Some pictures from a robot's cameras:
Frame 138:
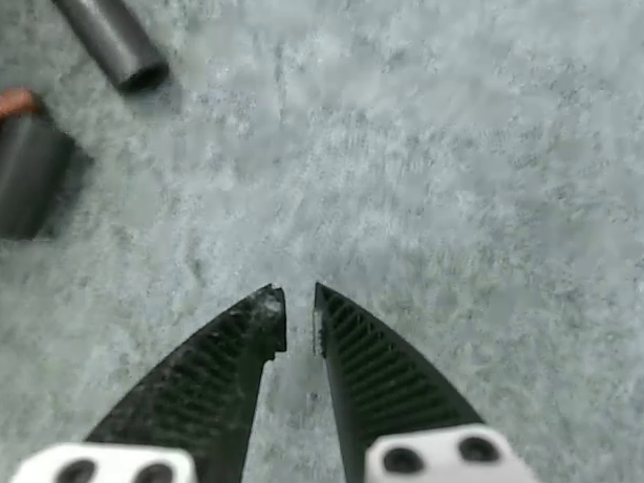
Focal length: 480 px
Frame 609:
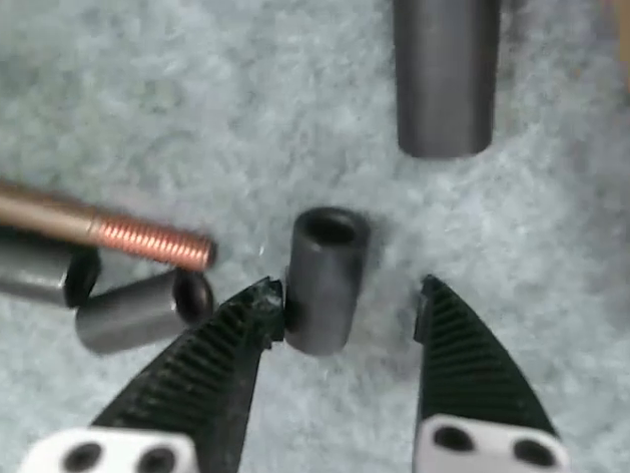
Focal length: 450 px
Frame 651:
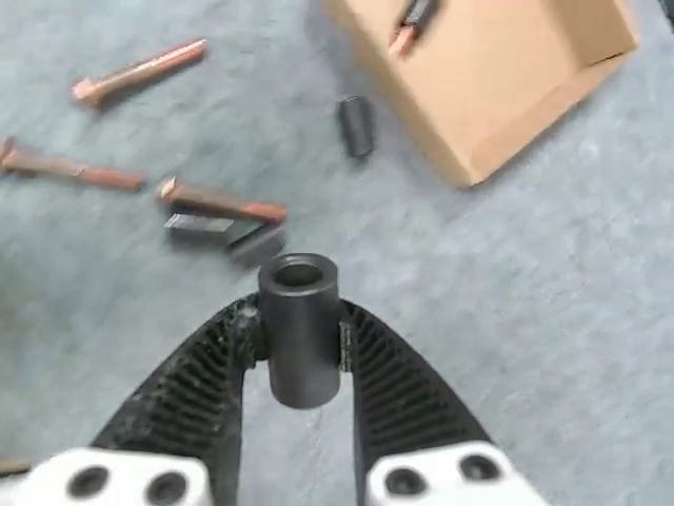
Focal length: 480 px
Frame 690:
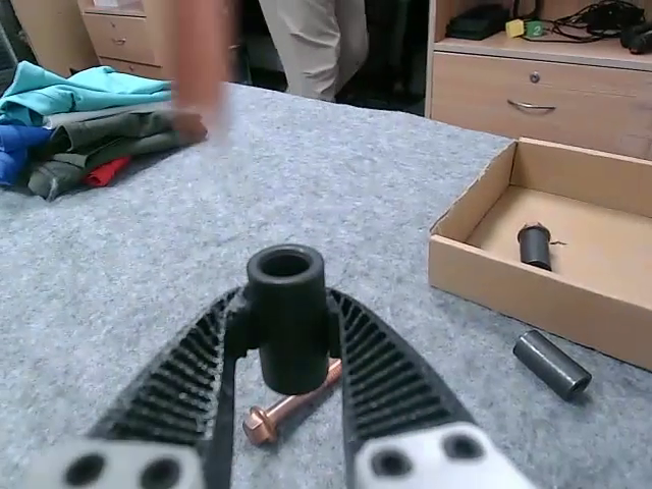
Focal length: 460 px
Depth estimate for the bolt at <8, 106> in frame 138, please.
Approximately 13.6 cm.
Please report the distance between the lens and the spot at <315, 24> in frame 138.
16.0 cm, roughly.
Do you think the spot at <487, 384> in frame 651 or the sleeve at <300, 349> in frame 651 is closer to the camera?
Should be the sleeve at <300, 349> in frame 651.
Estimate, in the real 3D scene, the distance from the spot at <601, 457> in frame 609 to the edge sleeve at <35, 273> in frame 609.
roughly 18.0 cm
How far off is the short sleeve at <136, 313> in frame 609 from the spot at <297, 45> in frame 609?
About 7.7 cm apart.
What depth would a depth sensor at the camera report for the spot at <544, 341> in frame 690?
Maybe 24.3 cm.
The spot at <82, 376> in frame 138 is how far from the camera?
It's about 14.2 cm away.
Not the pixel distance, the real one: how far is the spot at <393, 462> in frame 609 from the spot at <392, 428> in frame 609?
I get 1.9 cm.
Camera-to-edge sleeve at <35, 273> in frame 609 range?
Close to 11.5 cm.
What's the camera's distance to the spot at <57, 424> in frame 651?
I'd estimate 27.4 cm.
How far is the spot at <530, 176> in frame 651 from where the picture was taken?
34.3 cm.
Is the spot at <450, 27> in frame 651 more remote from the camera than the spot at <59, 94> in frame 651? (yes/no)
Yes
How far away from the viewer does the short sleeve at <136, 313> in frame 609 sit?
Estimated at 11.8 cm.
